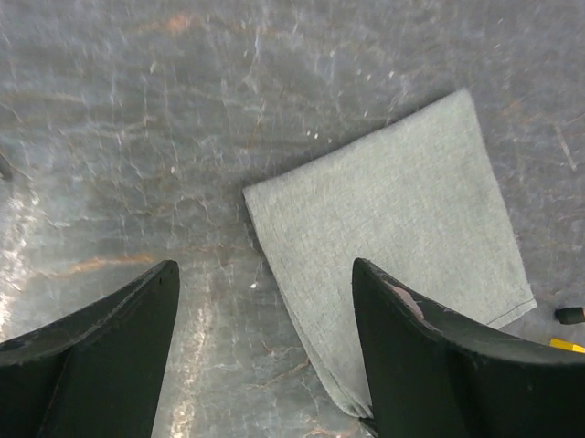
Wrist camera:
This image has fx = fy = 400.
Estimate depth: the cloth near (395, 203). [centimeters] Just the number. 36.3
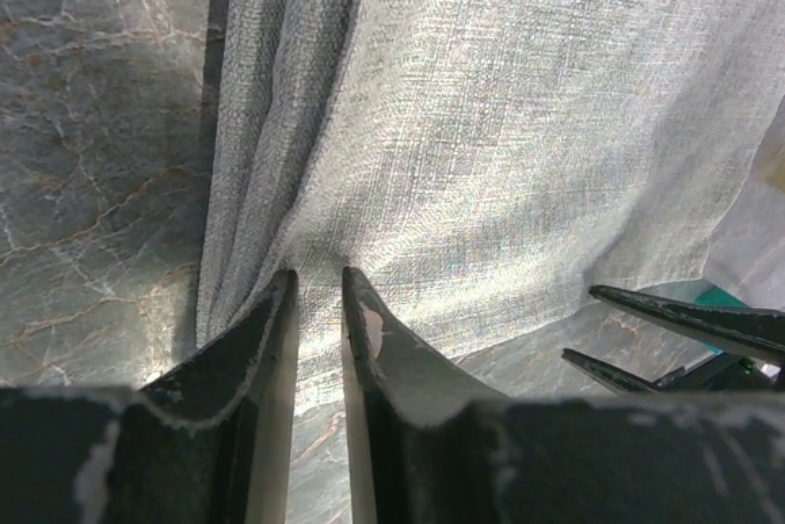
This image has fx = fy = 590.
Estimate depth: the cloth near (519, 49). [centimeters] Just the number. 15.1
